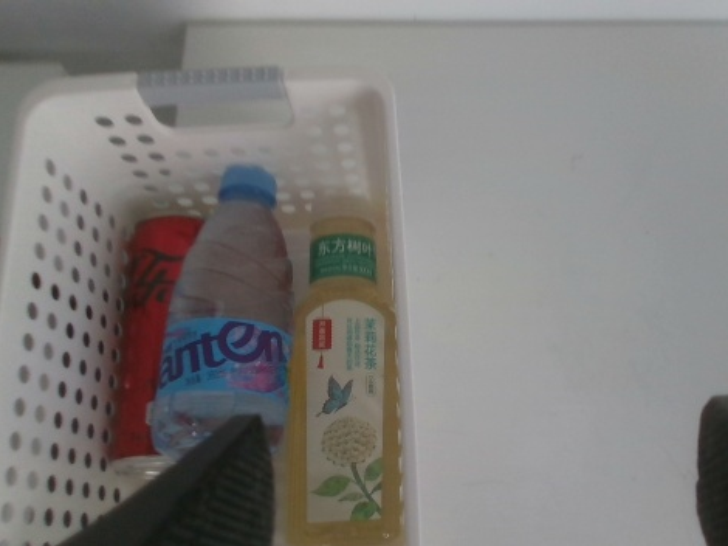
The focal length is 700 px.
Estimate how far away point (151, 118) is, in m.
0.361
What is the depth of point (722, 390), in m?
0.438
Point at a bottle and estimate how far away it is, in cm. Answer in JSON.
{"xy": [228, 332], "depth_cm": 33.3}
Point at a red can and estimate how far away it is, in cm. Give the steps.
Position in the image: (163, 239)
Edges: (130, 473), (167, 215)
Apparent size = √((167 - 130)² + (473 - 215)²) = 261 px
True size ≈ 14.6 cm
Depth = focal length · true size / apparent size = 700 · 14.6 / 261 = 39.2 cm
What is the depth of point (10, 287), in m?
0.296
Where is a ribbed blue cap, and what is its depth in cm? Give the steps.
Position in the image: (248, 180)
Edges: (222, 181), (275, 188)
Apparent size = √((275 - 222)² + (188 - 181)²) = 53 px
True size ≈ 2.8 cm
Depth = focal length · true size / apparent size = 700 · 2.8 / 53 = 37.0 cm
